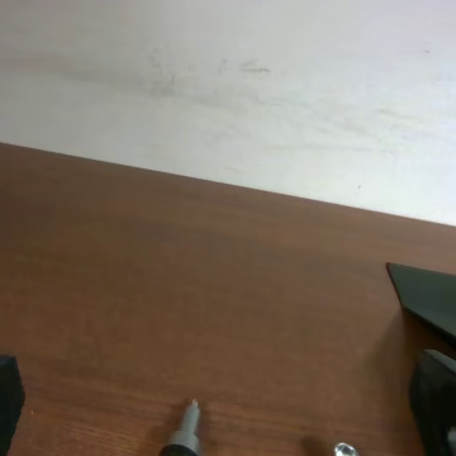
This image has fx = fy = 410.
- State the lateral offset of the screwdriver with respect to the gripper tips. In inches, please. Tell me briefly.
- Roughly 0.8 inches left.
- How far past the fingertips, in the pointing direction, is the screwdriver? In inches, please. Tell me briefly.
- Roughly 3.7 inches ahead of the tips.
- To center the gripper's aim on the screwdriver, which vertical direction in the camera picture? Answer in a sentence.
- It's down.
